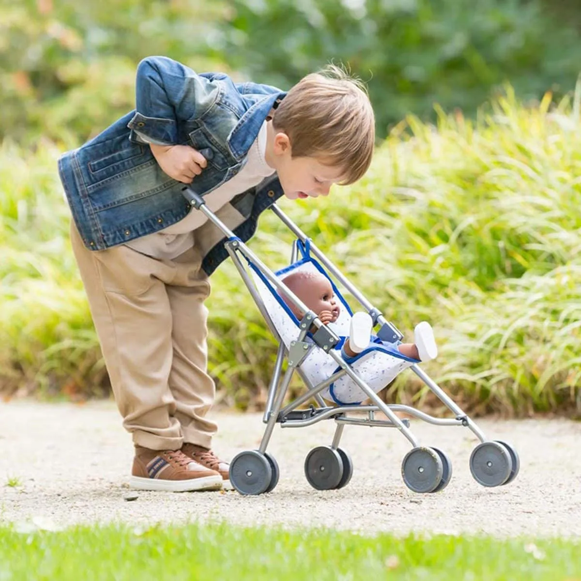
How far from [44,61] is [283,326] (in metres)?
21.9

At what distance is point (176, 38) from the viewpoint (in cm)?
2814

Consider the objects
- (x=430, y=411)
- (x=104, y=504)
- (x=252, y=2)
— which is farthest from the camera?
(x=252, y=2)

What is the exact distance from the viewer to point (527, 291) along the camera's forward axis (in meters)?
11.3

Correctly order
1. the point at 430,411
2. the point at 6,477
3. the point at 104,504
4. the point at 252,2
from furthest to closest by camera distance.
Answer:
the point at 252,2 → the point at 430,411 → the point at 6,477 → the point at 104,504

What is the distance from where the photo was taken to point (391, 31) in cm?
2895

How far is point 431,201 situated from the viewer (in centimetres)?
1270

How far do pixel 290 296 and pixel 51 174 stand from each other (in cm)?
1113

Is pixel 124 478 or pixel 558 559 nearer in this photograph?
pixel 558 559

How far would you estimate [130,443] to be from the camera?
10.1 meters

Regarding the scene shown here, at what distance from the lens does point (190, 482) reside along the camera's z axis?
279 inches

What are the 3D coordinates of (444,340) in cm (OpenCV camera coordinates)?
(85, 27, 1114)

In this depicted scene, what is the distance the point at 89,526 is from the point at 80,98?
21188mm

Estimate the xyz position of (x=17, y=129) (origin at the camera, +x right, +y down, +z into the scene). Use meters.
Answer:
(-3.81, -2.25, 28.37)

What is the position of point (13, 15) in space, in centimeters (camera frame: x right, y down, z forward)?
(-358, -356, 2625)

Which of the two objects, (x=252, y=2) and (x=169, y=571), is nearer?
(x=169, y=571)

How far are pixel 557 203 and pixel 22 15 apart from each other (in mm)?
15997

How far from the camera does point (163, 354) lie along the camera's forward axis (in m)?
7.25

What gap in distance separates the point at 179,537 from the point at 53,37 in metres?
22.4

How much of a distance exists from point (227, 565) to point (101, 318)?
286 centimetres

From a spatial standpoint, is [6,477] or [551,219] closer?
[6,477]

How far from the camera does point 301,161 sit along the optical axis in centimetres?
666

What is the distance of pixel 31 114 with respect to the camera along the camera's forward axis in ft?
90.7
